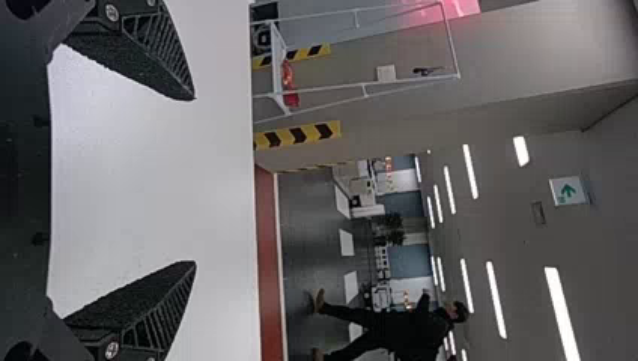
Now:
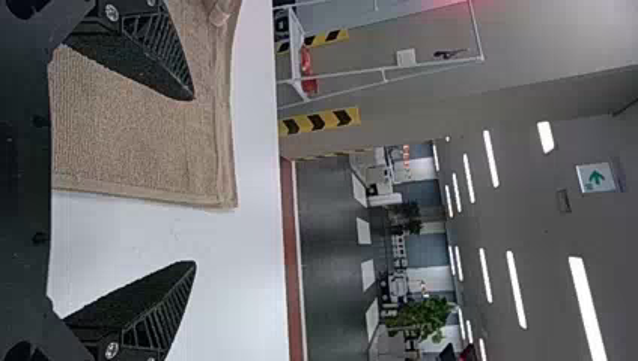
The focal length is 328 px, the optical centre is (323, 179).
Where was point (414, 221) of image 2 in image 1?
[397, 233]
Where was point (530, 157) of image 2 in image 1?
[506, 170]
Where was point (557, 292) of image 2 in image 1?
[535, 302]
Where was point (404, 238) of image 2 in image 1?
[387, 249]
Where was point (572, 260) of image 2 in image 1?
[548, 271]
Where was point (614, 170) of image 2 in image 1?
[583, 183]
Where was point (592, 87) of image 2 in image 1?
[561, 105]
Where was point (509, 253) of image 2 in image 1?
[489, 264]
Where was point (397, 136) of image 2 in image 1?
[379, 149]
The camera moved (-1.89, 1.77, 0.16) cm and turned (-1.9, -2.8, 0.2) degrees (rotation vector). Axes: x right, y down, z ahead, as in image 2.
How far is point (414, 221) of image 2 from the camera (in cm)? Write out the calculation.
In image 1: (397, 233)
Lens distortion: small
Corrected for the turn = (397, 233) rotated by (1.9, 2.8, -0.2) degrees = (414, 222)
Disparity in y = 222 - 221 = 1 px, too small to triangulate
Depth by eye ≈ 1226.1 cm
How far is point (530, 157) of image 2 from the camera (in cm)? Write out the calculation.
In image 1: (506, 170)
Lens distortion: small
Corrected for the turn = (506, 170) rotated by (1.9, 2.8, -0.2) degrees = (528, 158)
Disparity in x = 528 - 530 = -2 px, too small to triangulate
Depth by eye ≈ 429.4 cm
